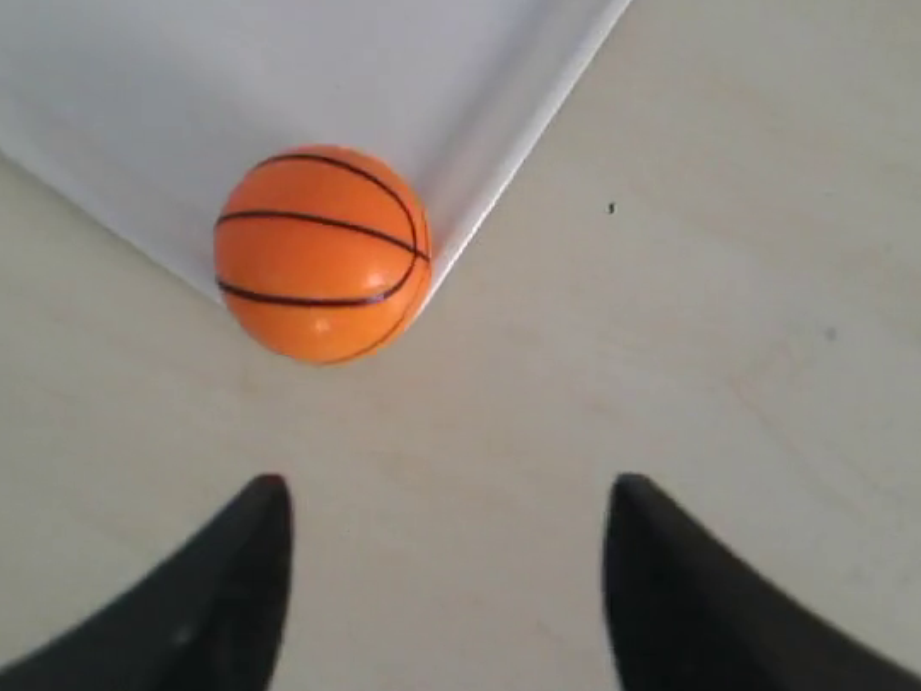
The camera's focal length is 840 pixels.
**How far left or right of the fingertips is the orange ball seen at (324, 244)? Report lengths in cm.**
left 3.1 centimeters

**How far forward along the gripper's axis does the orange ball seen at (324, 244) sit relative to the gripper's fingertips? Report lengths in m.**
0.100 meters

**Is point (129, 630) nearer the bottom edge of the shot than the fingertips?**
yes

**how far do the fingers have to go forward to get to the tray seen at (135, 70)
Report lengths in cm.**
18.3 centimeters

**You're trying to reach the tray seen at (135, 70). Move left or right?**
left

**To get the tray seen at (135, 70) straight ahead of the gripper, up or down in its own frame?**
up

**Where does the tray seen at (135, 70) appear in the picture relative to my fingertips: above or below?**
above

